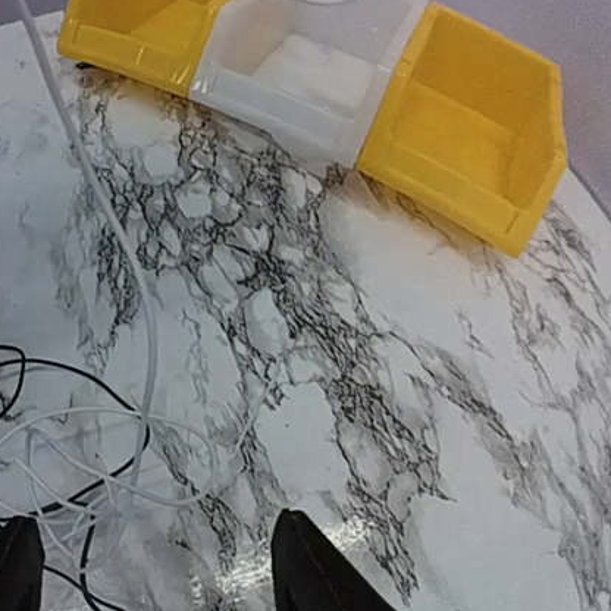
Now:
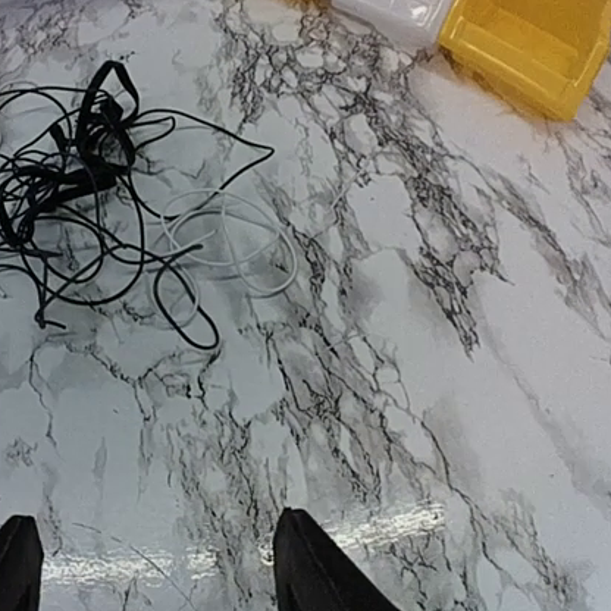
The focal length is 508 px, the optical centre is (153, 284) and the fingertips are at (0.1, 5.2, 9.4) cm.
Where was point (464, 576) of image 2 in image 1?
out of view
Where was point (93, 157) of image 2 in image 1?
out of view
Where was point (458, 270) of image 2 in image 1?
[393, 502]
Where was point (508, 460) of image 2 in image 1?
out of view
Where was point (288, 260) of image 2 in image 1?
[190, 534]
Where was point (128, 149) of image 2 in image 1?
out of view
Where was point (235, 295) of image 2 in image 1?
[133, 586]
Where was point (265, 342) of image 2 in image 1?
out of view
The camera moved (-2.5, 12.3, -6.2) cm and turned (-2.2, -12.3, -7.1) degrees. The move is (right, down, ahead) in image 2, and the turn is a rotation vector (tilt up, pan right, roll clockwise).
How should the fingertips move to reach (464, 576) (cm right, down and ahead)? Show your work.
In image 1: out of view, so can't triangulate
Estimated depth ≈ 17.4 cm
Right of the camera ≈ 14.2 cm
Down from the camera ≈ 13.3 cm
From the fingertips = (right, down, depth) - fingertips = (14.2, 13.3, 17.4) - (0.1, 5.2, 9.4) = (14.1, 8.1, 8.0) cm
Between the fingers? no
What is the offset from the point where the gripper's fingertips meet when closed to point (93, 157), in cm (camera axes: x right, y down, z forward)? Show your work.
In image 1: out of view, so can't triangulate
Estimated depth ≈ 31.5 cm
Right of the camera ≈ -3.9 cm
Down from the camera ≈ -8.0 cm
From the fingertips = (right, down, depth) - fingertips = (-3.9, -8.0, 31.5) - (0.1, 5.2, 9.4) = (-4.0, -13.2, 22.1) cm
Between the fingers? no
